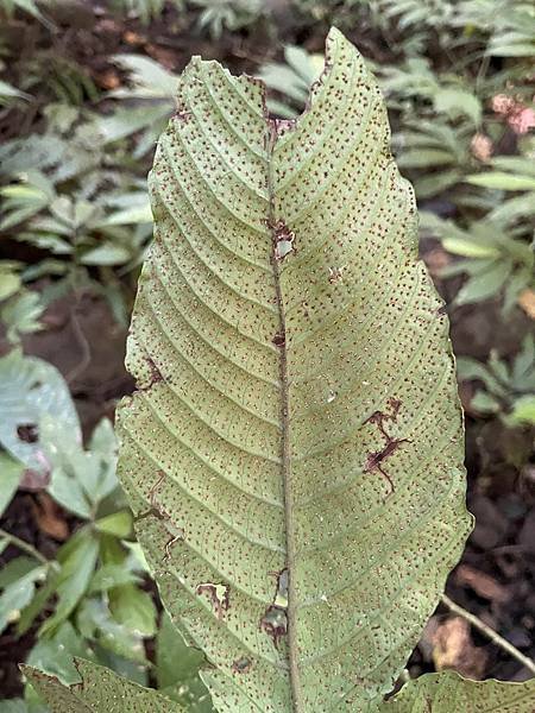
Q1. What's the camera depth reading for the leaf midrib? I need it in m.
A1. Approx. 0.437 m

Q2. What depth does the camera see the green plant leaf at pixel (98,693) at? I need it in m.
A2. Approx. 0.451 m

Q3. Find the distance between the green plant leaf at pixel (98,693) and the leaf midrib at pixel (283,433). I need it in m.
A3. Approx. 0.129 m

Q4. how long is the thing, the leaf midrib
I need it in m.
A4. Approx. 0.238 m

